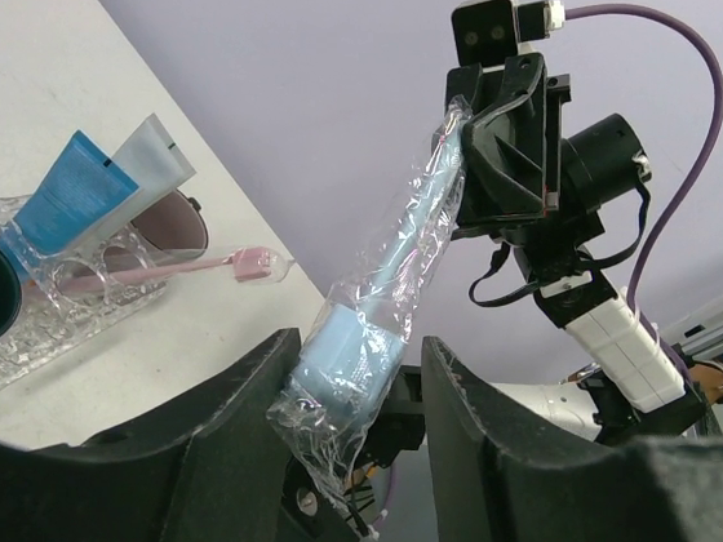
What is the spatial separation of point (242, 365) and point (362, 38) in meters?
0.71

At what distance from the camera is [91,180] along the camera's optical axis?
1.039ft

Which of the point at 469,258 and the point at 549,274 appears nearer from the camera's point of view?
the point at 549,274

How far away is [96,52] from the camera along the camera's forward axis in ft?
2.20

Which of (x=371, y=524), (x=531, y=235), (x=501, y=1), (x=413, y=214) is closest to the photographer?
(x=413, y=214)

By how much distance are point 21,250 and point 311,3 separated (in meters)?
0.57

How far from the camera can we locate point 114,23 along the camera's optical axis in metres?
0.75

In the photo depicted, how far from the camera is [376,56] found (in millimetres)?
731

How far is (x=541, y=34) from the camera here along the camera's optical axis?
1.080 ft

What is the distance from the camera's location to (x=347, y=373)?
4.94 inches

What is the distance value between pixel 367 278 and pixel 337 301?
13 mm

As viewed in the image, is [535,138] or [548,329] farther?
[548,329]

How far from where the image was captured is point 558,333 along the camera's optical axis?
31.96 inches

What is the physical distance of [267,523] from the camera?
10.3 centimetres

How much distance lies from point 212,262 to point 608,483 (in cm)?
38.3

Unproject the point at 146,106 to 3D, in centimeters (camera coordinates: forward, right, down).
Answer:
(69.9, -29.1, -22.3)

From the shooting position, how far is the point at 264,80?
2.534 feet

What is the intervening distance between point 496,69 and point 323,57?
18.18 inches

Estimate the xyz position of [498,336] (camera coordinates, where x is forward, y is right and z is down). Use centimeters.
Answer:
(83.0, 22.7, 10.8)

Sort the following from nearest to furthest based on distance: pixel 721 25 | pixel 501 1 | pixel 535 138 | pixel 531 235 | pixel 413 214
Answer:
pixel 413 214 → pixel 535 138 → pixel 501 1 → pixel 531 235 → pixel 721 25

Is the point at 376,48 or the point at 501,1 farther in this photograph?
the point at 376,48

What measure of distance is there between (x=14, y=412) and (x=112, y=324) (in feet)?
0.38

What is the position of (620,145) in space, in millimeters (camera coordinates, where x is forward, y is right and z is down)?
(345, 178, -87)
